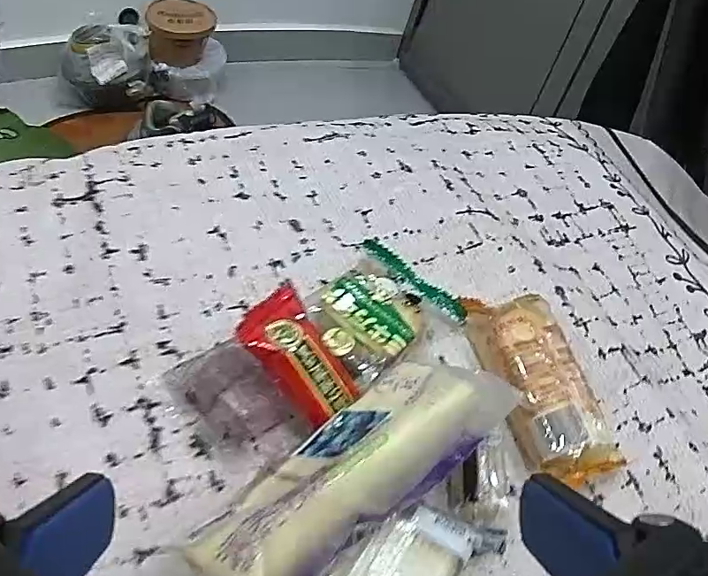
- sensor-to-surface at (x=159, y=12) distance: 112.8 cm
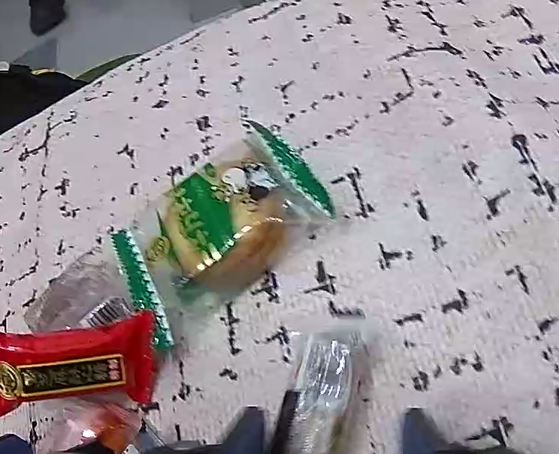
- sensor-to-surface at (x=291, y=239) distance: 20.7 cm
